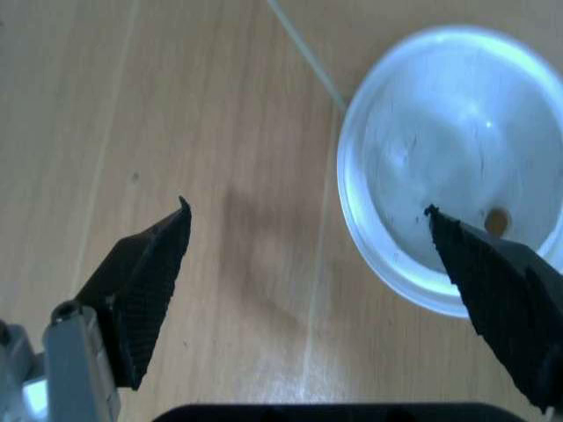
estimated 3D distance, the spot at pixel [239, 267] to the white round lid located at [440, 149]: 106 millimetres.
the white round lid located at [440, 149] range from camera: 132 millimetres.
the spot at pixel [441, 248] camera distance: 112 millimetres.
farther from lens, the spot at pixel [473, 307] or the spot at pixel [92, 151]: The spot at pixel [92, 151].
